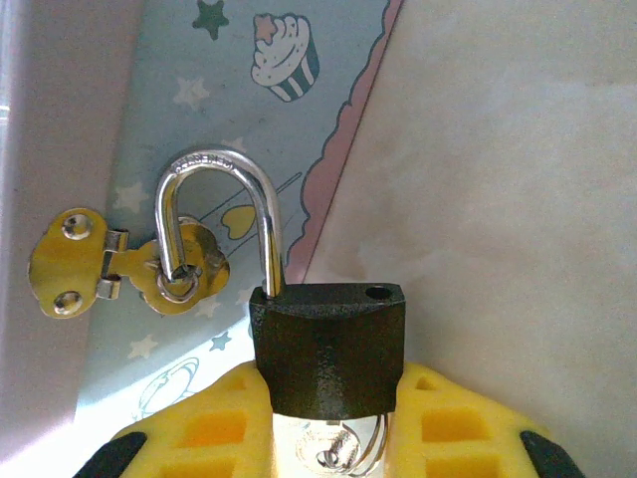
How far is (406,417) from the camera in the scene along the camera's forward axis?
0.071 meters

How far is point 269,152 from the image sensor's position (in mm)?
99

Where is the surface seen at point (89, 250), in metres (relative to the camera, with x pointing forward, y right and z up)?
(0.081, -0.048, -0.002)

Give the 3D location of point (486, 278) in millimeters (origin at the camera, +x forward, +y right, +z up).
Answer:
(82, 35, -7)

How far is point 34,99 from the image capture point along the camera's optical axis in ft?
0.212

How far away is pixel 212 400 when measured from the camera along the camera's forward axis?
0.242ft

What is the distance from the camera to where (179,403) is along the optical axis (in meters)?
0.074

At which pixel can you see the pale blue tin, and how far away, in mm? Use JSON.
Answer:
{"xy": [189, 100], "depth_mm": 81}

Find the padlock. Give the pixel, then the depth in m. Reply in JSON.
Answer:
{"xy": [327, 349], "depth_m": 0.080}

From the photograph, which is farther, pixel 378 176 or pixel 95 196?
pixel 378 176

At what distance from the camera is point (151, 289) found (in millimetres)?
93

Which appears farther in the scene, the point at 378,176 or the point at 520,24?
the point at 378,176

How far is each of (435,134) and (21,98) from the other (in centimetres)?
8.1

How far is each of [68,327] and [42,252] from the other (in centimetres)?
2.1

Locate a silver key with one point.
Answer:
(342, 453)

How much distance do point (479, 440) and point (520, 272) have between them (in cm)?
3.3

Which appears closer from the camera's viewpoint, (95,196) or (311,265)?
(95,196)

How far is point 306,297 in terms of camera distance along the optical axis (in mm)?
85

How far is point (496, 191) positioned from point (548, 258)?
1.7cm

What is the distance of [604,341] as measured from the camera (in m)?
0.067
